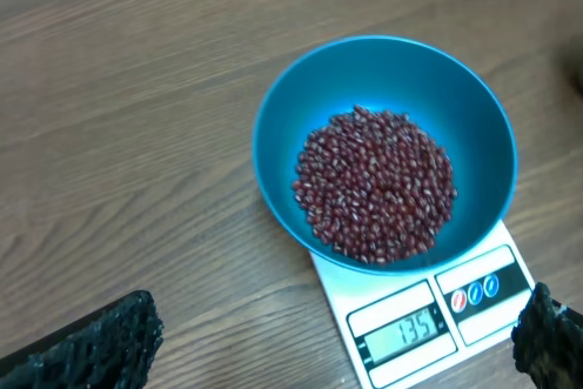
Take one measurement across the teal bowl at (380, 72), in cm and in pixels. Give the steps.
Physical span: about 16.5 cm
Edge pixels: (384, 37), (384, 273)
Span in pixels = 273 - 37 = 236 px
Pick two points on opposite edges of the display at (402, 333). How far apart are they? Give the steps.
Physical span: about 5.2 cm
Edge pixels: (369, 350), (433, 319)
Span in pixels = sqrt((433 - 369)^2 + (350 - 319)^2) = 71 px
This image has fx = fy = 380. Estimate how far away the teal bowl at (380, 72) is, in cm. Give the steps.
Depth = focal length * physical span / span in pixels = 380 * 16.5 / 236 = 26.6 cm
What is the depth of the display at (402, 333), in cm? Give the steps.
Depth = focal length * physical span / span in pixels = 380 * 5.2 / 71 = 27.8 cm
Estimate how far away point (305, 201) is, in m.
0.279
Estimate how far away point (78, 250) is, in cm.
30.2
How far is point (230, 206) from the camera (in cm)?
32.4
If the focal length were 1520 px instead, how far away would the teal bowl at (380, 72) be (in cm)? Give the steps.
Depth = focal length * physical span / span in pixels = 1520 * 16.5 / 236 = 106.3 cm
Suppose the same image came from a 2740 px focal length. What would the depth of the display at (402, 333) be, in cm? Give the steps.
Depth = focal length * physical span / span in pixels = 2740 * 5.2 / 71 = 200.7 cm
